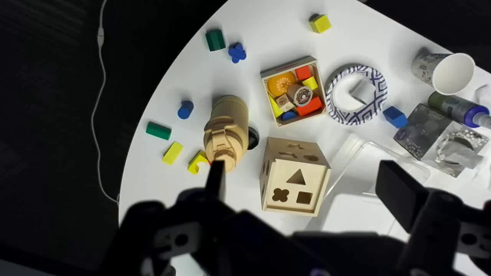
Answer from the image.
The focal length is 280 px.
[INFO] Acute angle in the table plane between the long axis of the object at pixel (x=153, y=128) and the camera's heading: 64 deg
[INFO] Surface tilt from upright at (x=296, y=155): 1 deg
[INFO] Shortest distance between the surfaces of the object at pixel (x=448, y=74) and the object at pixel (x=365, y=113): 6cm
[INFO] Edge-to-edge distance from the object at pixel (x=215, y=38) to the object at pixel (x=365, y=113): 27cm
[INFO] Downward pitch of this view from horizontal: 67 deg
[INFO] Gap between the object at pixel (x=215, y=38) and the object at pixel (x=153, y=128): 23cm
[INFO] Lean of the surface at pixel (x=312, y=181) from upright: 89 deg
